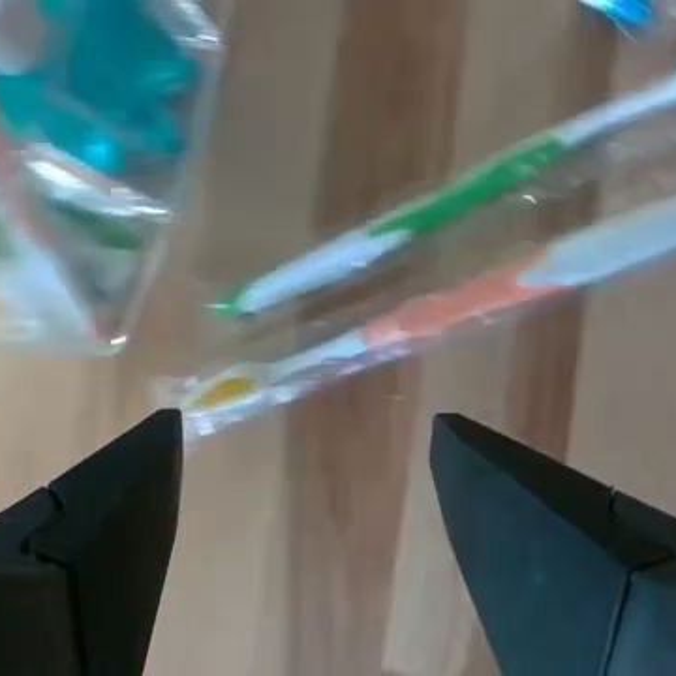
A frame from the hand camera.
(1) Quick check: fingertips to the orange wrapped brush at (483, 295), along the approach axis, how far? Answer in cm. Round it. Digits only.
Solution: 8
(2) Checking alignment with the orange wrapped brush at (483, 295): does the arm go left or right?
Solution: right
